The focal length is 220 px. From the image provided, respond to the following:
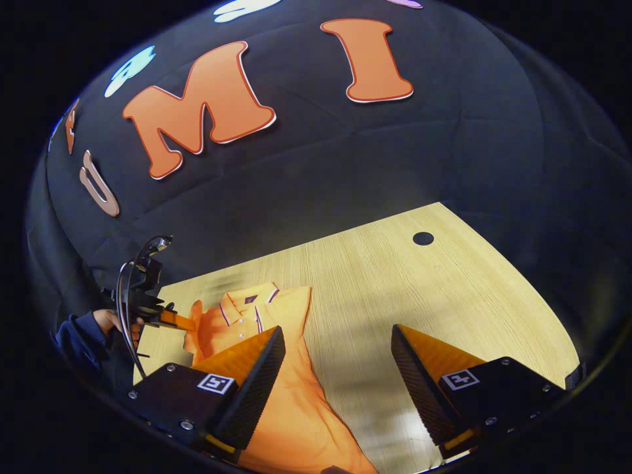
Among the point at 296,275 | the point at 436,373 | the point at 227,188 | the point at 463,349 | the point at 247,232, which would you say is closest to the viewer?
the point at 436,373

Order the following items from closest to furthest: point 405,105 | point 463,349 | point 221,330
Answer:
1. point 463,349
2. point 405,105
3. point 221,330

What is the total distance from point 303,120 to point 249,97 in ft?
0.430

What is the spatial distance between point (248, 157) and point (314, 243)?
0.334m

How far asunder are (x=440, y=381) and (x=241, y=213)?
21.77 inches

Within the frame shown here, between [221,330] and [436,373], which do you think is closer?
[436,373]

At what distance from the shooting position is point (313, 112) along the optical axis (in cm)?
36.7

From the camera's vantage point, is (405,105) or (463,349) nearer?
(463,349)

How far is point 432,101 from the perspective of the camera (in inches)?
13.38

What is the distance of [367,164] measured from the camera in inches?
18.40

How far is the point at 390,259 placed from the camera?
0.464 metres

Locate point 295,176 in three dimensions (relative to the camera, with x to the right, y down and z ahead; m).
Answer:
(-0.048, -0.162, 0.474)

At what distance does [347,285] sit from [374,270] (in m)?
0.071

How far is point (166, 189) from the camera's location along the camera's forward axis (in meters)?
0.437

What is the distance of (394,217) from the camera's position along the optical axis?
1.967 ft

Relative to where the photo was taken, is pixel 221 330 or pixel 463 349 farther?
pixel 221 330

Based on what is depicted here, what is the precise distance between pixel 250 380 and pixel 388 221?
586 mm

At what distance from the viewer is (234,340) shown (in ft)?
1.261

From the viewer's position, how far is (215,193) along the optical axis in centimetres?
47.5

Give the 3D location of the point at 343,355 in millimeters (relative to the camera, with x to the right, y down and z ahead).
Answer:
(44, 228, 302)

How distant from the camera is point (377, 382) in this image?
0.240 metres

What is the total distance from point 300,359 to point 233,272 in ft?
1.338

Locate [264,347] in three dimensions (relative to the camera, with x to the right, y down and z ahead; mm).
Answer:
(-33, 77, 111)
